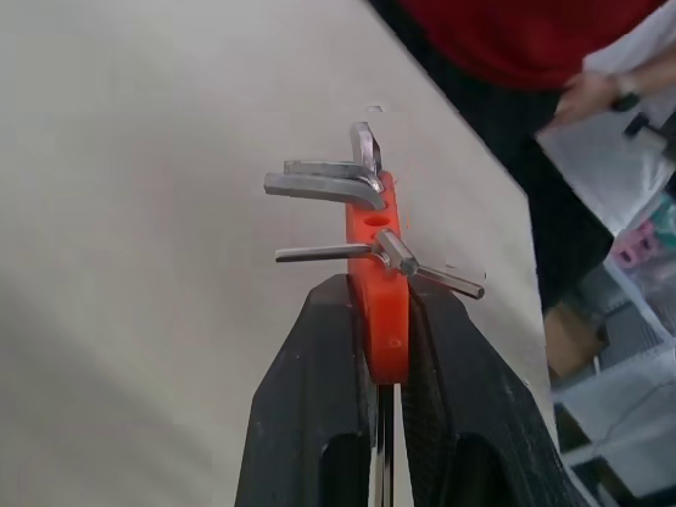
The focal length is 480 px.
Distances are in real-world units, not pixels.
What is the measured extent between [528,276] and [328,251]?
49.1cm

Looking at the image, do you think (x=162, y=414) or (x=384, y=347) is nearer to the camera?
(x=384, y=347)

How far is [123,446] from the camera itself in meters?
0.116

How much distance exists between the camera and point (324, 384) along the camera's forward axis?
0.213 feet

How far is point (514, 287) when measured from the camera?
17.88 inches

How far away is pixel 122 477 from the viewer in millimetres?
112

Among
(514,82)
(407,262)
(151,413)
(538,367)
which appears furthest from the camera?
(514,82)

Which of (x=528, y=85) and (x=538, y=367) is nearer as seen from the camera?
(x=538, y=367)

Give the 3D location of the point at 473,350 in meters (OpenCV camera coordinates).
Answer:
(0.020, 0.014, 0.072)

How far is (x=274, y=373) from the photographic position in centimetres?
6.9

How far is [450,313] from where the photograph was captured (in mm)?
80

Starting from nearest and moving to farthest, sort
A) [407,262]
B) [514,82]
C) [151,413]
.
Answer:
[407,262]
[151,413]
[514,82]

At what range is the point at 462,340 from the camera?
7.4cm

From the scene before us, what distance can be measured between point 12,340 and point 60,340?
0.011 meters

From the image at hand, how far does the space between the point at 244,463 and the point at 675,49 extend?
97.1cm

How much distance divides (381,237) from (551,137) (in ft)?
2.868

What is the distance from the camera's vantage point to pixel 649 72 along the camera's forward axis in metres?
0.779

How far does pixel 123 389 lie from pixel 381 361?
0.269ft

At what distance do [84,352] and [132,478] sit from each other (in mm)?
34

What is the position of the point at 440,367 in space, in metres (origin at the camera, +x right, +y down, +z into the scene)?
(0.014, 0.016, 0.068)

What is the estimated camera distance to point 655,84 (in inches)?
30.75

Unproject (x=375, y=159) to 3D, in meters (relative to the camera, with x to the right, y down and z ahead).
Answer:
(0.007, -0.018, 0.093)

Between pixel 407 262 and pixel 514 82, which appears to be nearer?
pixel 407 262
